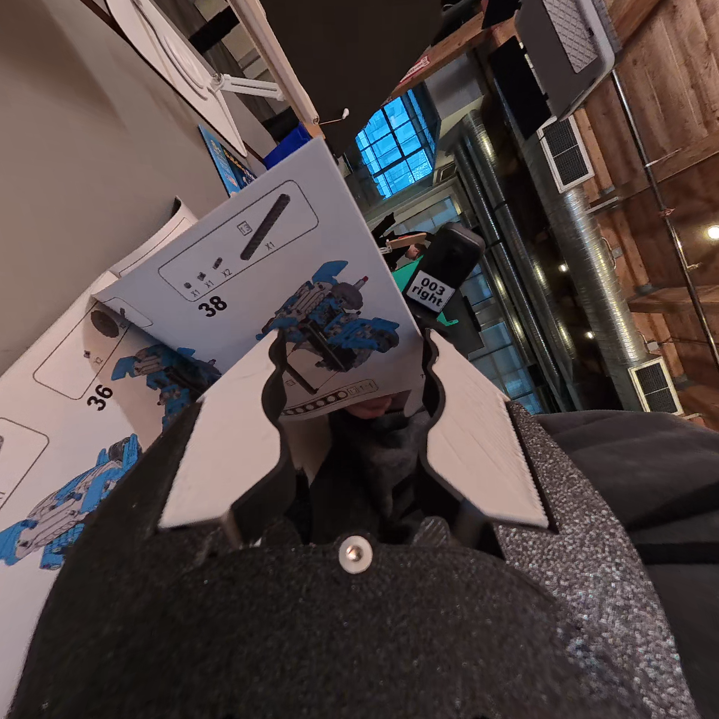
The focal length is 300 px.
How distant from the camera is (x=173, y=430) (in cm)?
8.0

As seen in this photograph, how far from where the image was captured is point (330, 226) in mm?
116

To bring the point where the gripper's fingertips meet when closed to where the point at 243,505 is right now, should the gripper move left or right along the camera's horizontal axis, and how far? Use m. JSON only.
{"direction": "left", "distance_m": 0.024}

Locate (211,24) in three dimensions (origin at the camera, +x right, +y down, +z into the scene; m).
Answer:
(-0.862, -1.948, 1.756)

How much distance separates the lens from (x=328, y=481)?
306mm

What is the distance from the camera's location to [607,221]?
361.0 cm

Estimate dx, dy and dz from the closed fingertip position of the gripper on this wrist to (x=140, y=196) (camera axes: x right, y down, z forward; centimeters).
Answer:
(-17.5, -11.6, 8.9)

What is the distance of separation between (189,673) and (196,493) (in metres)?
0.031

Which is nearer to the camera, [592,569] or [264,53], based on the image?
[592,569]

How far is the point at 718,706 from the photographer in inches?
5.80

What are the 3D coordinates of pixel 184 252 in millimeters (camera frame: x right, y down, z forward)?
(-71, -44, 123)

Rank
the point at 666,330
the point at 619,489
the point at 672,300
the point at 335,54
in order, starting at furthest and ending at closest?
the point at 666,330 → the point at 672,300 → the point at 335,54 → the point at 619,489

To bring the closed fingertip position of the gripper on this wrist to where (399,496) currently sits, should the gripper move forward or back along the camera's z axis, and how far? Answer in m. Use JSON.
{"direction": "forward", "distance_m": 0.231}

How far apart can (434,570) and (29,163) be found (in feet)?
0.899

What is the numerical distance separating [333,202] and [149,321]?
4.32 inches

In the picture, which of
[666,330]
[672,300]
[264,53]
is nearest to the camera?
[264,53]

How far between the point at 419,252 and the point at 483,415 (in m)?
2.990

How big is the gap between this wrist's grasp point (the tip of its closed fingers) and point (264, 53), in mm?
446

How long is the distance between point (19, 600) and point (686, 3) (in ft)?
13.649

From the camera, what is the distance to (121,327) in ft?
0.579

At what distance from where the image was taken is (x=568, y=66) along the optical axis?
66.0 cm

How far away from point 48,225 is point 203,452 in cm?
18.9

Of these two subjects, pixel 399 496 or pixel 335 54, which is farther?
pixel 335 54

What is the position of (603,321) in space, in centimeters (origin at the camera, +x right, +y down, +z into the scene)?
(272.5, -42.5, 336.9)

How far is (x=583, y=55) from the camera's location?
57.2 cm

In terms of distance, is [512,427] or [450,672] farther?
[512,427]

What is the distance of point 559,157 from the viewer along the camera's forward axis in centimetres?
298.6
